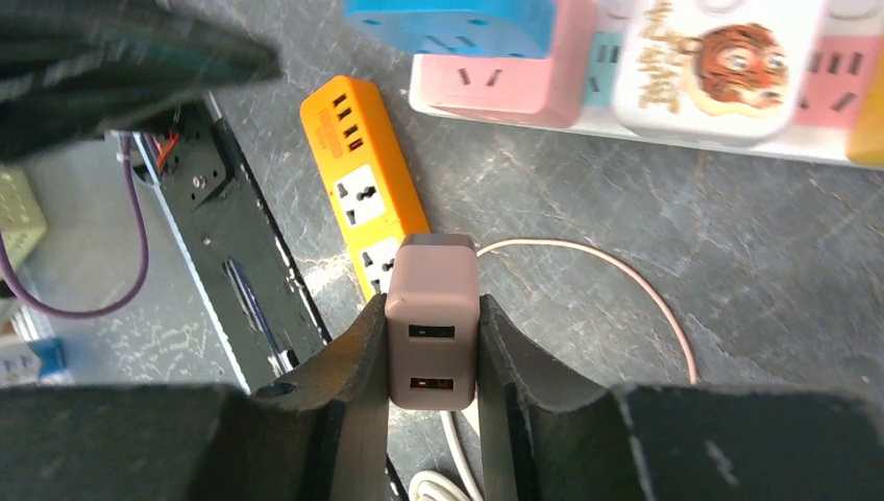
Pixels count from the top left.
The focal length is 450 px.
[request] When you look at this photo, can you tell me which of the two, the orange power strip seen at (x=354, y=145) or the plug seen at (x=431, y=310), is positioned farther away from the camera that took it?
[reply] The orange power strip lies farther out.
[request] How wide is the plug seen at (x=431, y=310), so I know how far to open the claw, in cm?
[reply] roughly 2.4 centimeters
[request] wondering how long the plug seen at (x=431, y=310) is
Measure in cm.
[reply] Approximately 5.5 centimeters.
